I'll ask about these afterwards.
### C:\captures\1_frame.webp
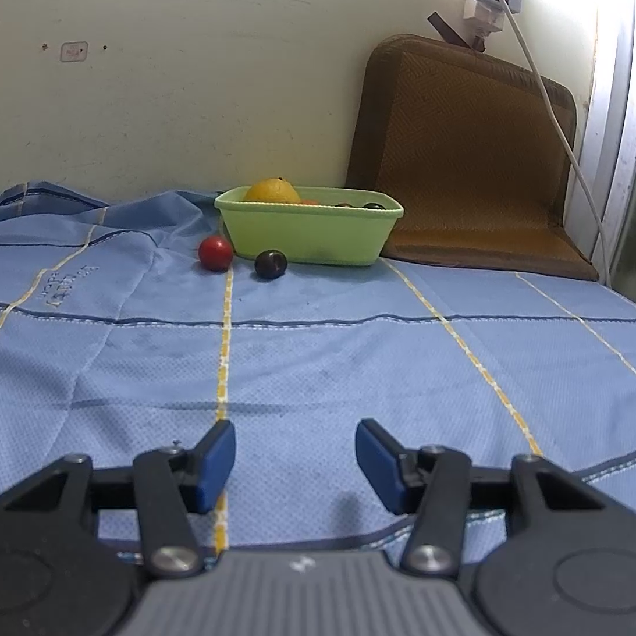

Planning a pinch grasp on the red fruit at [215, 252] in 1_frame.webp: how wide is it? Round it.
Around 3 centimetres, I'd say.

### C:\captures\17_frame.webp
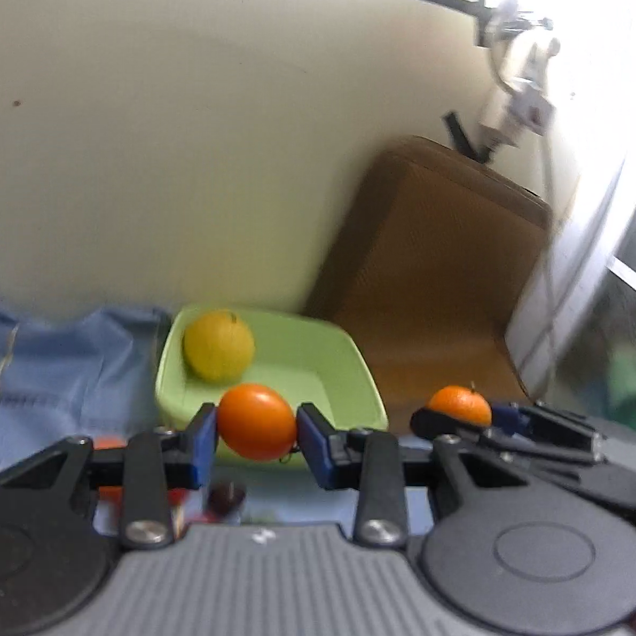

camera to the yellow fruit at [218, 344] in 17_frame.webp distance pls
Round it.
The camera is 34 centimetres from the yellow fruit at [218, 344] in 17_frame.webp.

